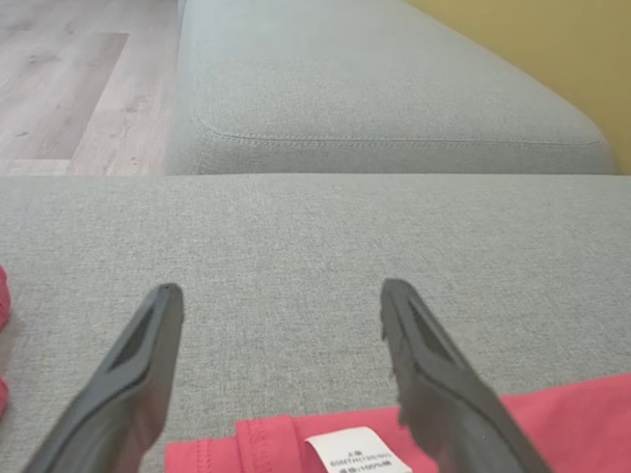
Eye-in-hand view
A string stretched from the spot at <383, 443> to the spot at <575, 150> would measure 0.574 m.
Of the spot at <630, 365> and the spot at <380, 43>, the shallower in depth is the spot at <630, 365>.
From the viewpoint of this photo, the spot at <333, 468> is 0.162 m away.
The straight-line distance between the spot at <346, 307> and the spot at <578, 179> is 0.296 m.
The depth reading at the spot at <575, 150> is 0.650 m.
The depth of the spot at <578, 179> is 0.454 m.
